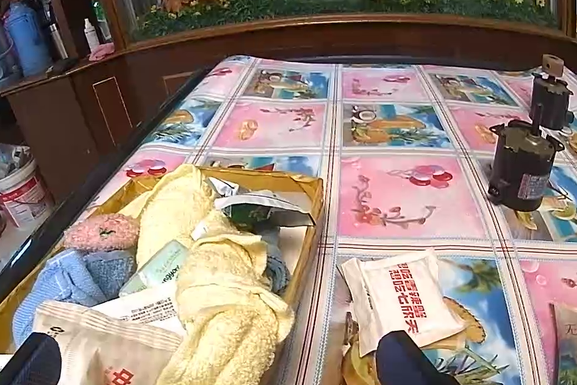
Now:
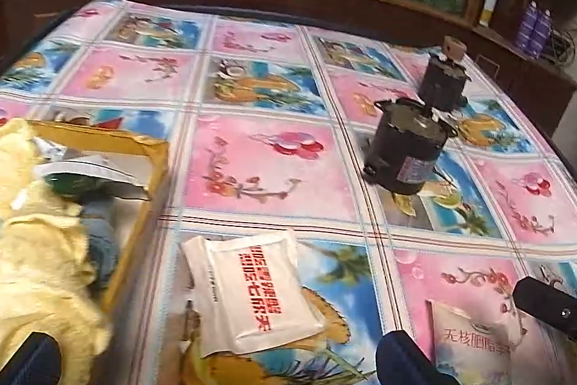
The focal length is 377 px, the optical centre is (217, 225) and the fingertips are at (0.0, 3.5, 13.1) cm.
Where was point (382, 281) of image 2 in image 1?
[510, 288]
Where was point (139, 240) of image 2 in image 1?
[307, 258]
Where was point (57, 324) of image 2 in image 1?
[245, 314]
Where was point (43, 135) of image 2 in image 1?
[214, 177]
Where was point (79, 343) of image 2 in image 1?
[265, 330]
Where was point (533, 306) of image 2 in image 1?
out of view
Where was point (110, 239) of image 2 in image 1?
[281, 260]
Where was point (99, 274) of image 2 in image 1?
[274, 288]
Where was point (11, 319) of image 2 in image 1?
[208, 309]
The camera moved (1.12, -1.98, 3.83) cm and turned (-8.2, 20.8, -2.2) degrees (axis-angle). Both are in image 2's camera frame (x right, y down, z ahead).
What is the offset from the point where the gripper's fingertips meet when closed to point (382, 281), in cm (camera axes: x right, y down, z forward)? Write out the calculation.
In image 1: (510, 288)
Lens distortion: too large to triangulate
Depth by eye ≈ 22.7 cm
Right of the camera ≈ 10.7 cm
Down from the camera ≈ 3.7 cm
Offset = (right, down, depth) - fingertips = (10.7, 3.7, 22.7) - (0.0, 3.5, 13.1) = (10.7, 0.2, 9.6) cm
Would the fingertips close on that exact spot? no
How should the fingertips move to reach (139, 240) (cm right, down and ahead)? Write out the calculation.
In image 1: (307, 258)
Lens distortion: small
Corrected for the turn = (307, 258) rotated by (8.2, -20.8, 2.2) degrees = (168, 204)
Disparity in y = 204 - 240 = -36 px
Pixels from centre = 204 - 225 = -21 px
Depth = (focal length × move down - pixels from centre × move ahead) / disparity = (377 × (-1.98) - (-21) × 3.83) / (-36) = (-746.46 - (-80.43)) / (-36) = -666.03 / (-36) = 18.5 cm
Right of the camera = (x - centre x) × depth / focal length = (139 - 217) × 18.5 / 377 = -3.8 cm
Down from the camera = (y - centre y) × depth / focal length = (240 - 225) × 18.5 / 377 = 0.7 cm
Offset = (right, down, depth) - fingertips = (-3.8, 0.7, 18.5) - (0.0, 3.5, 13.1) = (-3.8, -2.8, 5.4) cm
Would the fingertips close on that exact spot? no
